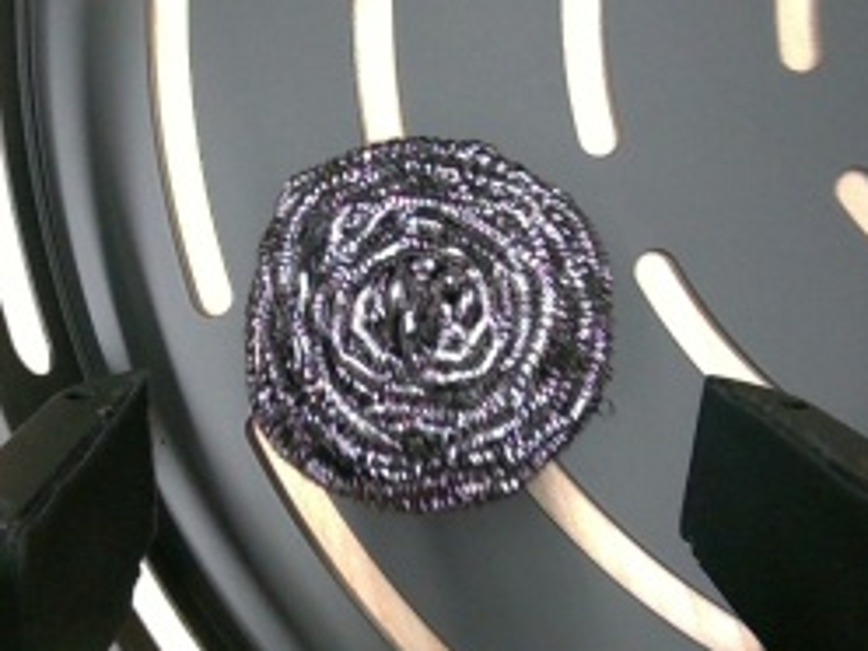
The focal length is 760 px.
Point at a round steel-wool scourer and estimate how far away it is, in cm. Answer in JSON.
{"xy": [432, 295], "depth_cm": 11.0}
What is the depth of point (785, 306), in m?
0.148
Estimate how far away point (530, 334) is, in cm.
11.2
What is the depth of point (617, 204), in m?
0.149
